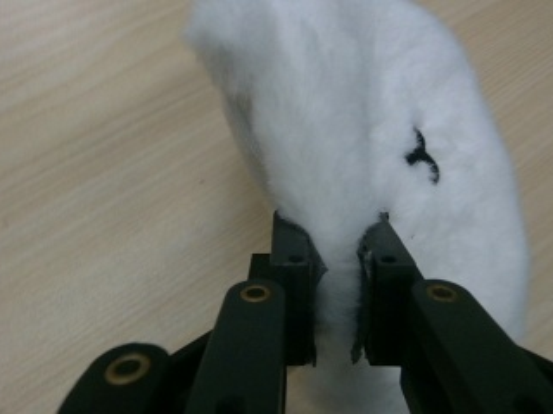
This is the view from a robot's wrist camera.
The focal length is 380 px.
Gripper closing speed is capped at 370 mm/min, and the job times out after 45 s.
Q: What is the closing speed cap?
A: 370 mm/min
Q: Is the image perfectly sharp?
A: No, the image looks somewhat soft and grainy.
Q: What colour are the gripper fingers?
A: The gripper fingers are black.
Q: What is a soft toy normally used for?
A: It is normally used for cuddling, play or decoration.
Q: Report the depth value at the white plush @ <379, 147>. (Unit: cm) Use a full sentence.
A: The camera is separated from the white plush @ <379, 147> by 12.9 cm.
